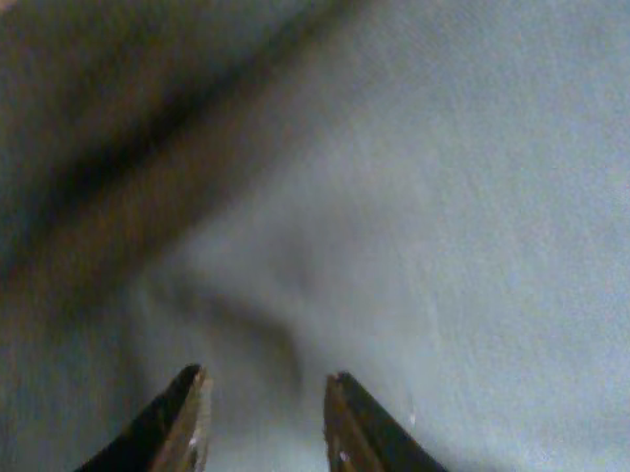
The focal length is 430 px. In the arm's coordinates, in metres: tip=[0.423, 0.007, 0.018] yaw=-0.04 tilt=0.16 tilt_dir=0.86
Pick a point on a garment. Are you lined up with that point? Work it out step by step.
Garment: pixel (288, 190)
Spot straight below the gripper: (258, 326)
Gap right in the image ≈ 0.007 m
Gap up in the image ≈ 0.039 m
Image right, in the arm's axes = (cos(yaw), sin(yaw)) = (cos(-0.04), sin(-0.04)) = (0.999, -0.040)
Image up, in the arm's axes = (-sin(yaw), cos(yaw)) = (0.040, 0.999)
Move = gap right × image right + gap up × image up = 0.007 × (0.999, -0.040) + 0.039 × (0.040, 0.999) = (0.009, 0.039) m
Target = tip + move = (0.423, 0.007) + (0.009, 0.039) = (0.432, 0.046) m
Length of the move = √(0.009² + 0.039²) = 0.040 m
Lined up (within 0.02 m)? 0.040 ≥ 0.02, so no
